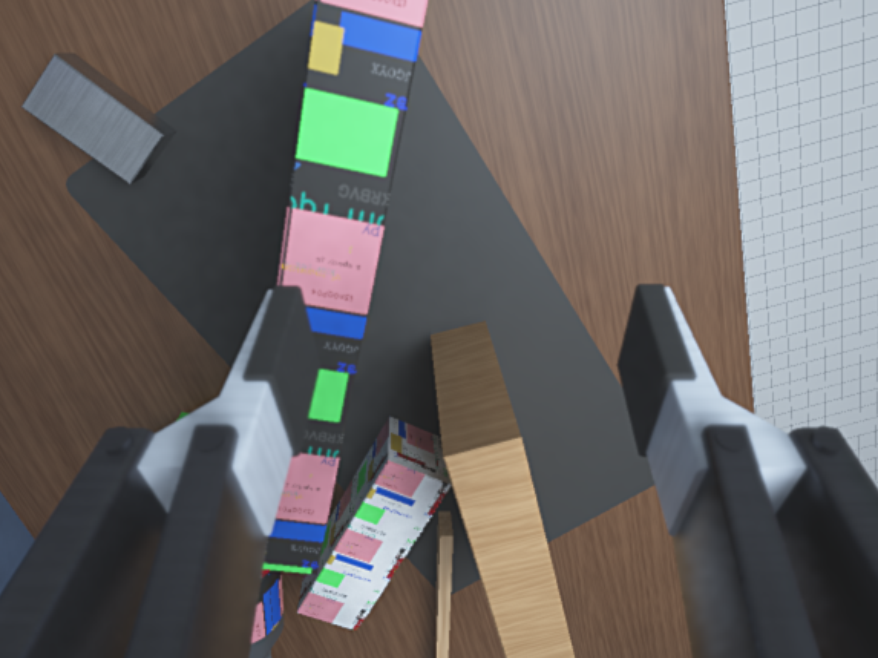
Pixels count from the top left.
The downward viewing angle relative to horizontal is 64 degrees.
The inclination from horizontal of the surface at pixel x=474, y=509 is 0 degrees.
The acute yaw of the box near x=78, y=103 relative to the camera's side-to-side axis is 41 degrees.
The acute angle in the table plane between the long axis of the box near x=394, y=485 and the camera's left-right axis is 62 degrees.
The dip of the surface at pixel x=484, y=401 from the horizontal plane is 90 degrees.
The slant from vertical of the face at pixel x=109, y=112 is 90 degrees.
